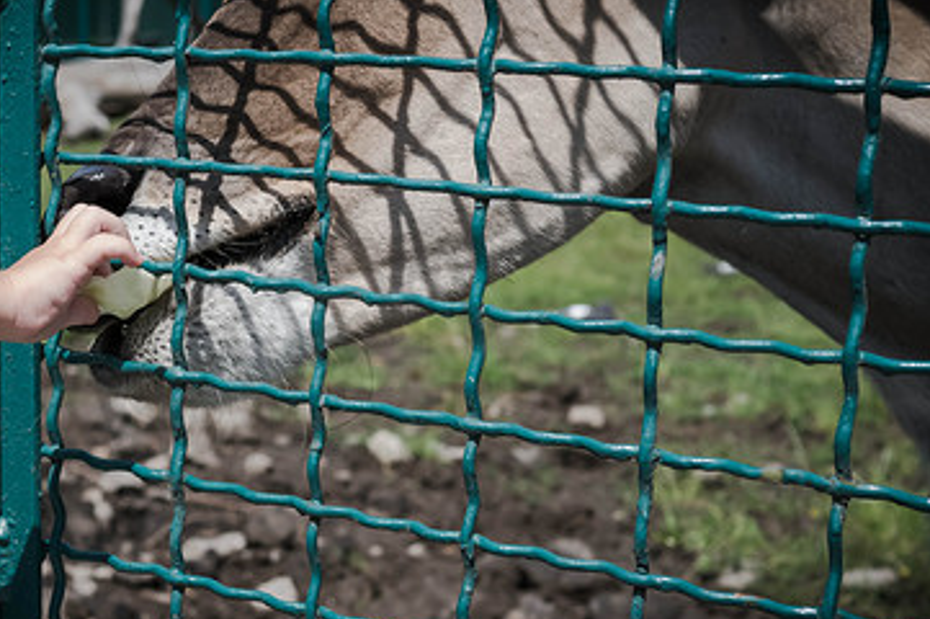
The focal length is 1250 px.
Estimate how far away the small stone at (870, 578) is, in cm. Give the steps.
Opposite edges: (841, 579), (898, 578)
Actual size ≈ 16.9 cm
Apparent size = √((898 - 841)² + (579 - 578)²) = 57 px
Depth = focal length · actual size / apparent size = 1250 · 16.9 / 57 = 370.6 cm
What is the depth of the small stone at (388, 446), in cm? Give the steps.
Opposite edges: (365, 446), (410, 446)
Actual size ≈ 16.1 cm
Apparent size = 410 - 365 = 45 px
Depth = focal length · actual size / apparent size = 1250 · 16.1 / 45 = 447.2 cm
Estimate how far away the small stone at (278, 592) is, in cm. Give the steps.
Opposite edges: (257, 605), (299, 595)
Actual size ≈ 12.4 cm
Apparent size = √((299 - 257)² + (605 - 595)²) = 43 px
Depth = focal length · actual size / apparent size = 1250 · 12.4 / 43 = 360.5 cm
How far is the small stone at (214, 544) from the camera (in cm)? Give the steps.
Opposite edges: (182, 551), (247, 541)
Actual size ≈ 20.1 cm
Apparent size = √((247 - 182)² + (551 - 541)²) = 66 px
Depth = focal length · actual size / apparent size = 1250 · 20.1 / 66 = 380.7 cm
